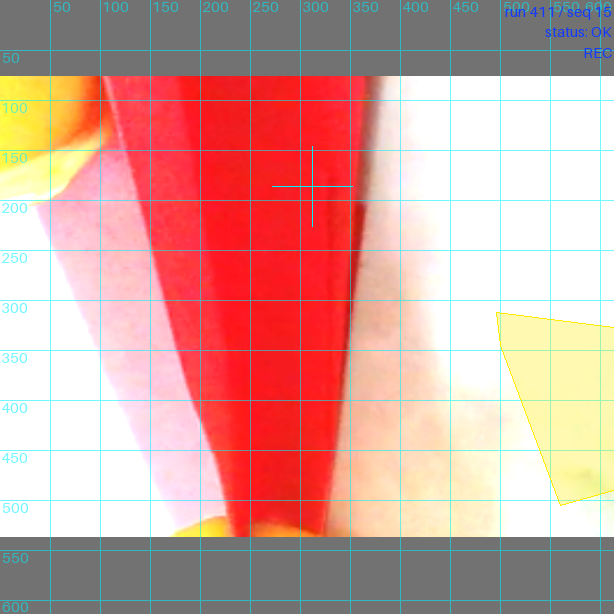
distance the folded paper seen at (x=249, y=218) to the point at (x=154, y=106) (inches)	0.6
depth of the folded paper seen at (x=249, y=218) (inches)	2.6
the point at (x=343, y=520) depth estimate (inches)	3.2
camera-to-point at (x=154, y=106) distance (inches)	2.3
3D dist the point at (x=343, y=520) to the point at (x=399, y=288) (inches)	1.4
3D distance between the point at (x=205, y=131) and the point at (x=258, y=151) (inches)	0.2
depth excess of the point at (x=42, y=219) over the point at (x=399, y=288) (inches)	2.2
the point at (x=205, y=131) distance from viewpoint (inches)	2.5
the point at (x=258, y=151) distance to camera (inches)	2.5
